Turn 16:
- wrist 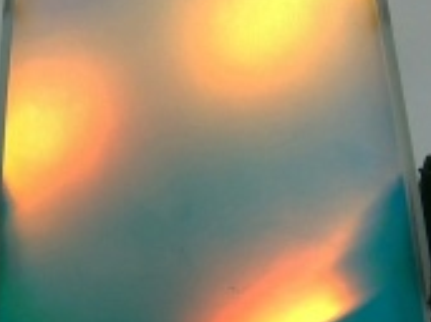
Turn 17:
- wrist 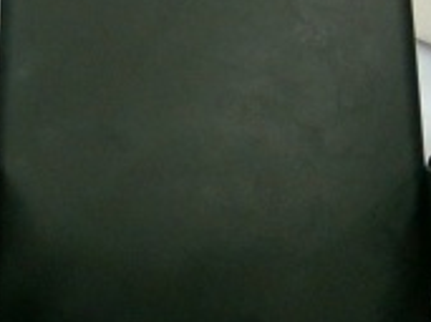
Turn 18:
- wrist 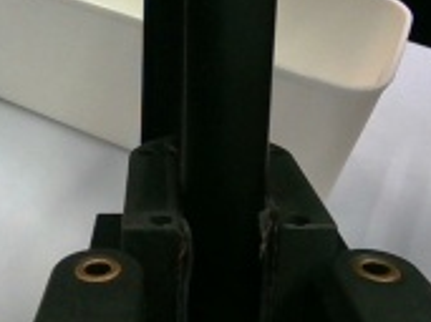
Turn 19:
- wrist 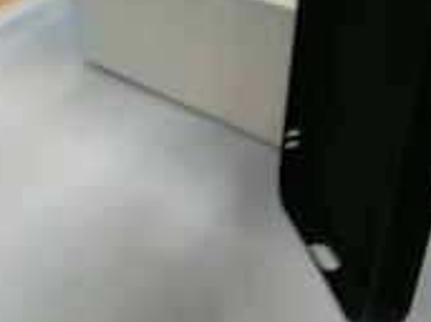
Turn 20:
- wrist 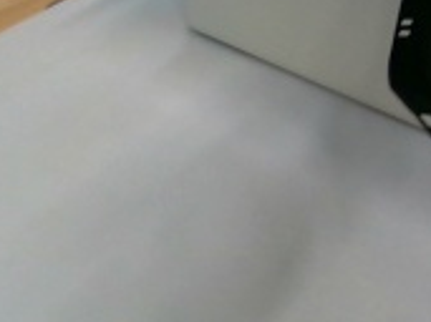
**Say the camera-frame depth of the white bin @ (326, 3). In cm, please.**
~31.5cm

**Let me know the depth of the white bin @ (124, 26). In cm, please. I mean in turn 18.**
~26.3cm

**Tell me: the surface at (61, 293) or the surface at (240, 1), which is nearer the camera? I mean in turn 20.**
the surface at (61, 293)

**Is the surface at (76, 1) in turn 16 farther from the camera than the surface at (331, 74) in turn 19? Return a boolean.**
false

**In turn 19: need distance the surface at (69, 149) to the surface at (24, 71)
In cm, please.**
~9.0cm

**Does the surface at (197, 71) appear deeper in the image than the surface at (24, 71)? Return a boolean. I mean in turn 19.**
false

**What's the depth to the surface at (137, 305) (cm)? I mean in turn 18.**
~6.5cm

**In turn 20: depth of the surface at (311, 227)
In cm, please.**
~28.4cm

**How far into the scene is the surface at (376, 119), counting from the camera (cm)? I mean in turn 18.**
~38.4cm

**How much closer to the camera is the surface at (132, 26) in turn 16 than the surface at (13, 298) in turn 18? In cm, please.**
15.6cm

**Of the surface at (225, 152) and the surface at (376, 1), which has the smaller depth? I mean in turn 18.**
the surface at (225, 152)

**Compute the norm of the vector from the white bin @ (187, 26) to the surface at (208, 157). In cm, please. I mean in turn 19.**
~7.7cm

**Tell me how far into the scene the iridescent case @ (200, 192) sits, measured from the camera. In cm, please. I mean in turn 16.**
~8.4cm

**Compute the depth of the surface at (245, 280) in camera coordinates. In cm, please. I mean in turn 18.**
~8.3cm

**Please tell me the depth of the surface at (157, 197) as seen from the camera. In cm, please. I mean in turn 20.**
~29.7cm

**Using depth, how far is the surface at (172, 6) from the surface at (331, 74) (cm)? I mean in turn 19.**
~16.9cm

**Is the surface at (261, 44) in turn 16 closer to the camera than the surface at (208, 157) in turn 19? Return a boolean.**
true

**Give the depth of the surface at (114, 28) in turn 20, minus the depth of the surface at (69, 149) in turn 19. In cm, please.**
8.7cm

